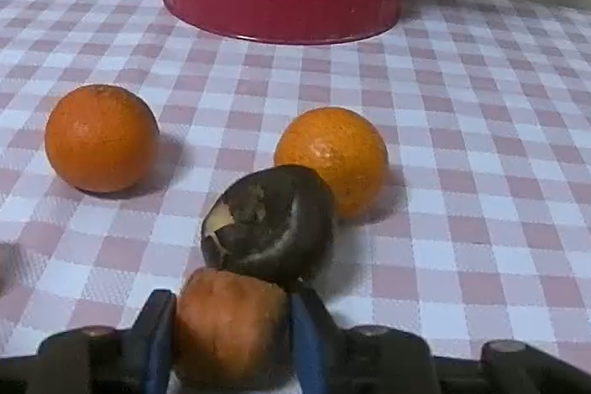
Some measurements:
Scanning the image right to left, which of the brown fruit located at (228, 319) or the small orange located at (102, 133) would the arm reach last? the small orange
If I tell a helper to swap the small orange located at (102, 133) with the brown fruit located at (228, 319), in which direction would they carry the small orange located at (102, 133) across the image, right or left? right
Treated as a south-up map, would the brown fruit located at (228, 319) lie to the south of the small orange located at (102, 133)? no
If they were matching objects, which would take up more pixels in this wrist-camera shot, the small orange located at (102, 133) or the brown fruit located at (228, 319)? the brown fruit
